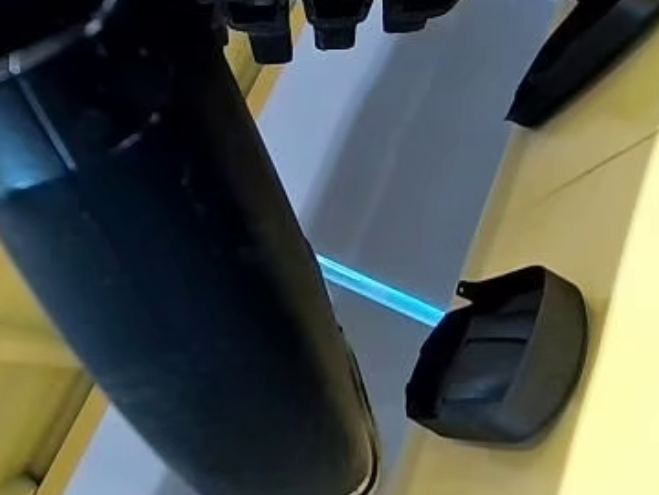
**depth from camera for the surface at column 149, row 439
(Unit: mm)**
80 mm.

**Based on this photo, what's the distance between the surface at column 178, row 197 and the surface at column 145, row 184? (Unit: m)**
0.004 m.

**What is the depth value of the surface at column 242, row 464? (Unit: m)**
0.084 m.

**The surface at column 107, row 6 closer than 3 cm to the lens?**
Nope.

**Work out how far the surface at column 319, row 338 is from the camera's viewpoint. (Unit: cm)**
8.1 cm.

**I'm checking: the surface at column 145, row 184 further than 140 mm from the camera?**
Nope.

